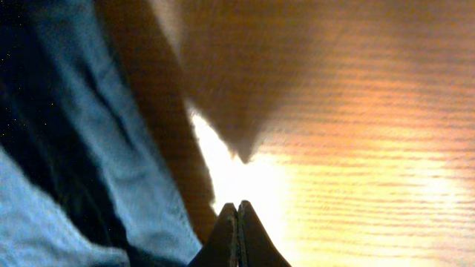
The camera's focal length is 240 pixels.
From the tips of the fingers, how far forward along the approach axis is the navy fabric at pixel [93, 211]?
[A] 1.9 cm
[B] 2.9 cm
[C] 4.4 cm
[D] 6.8 cm
A
Left or right: where is the navy fabric at pixel [93, 211] relative to the jaws?
[A] right
[B] left
B
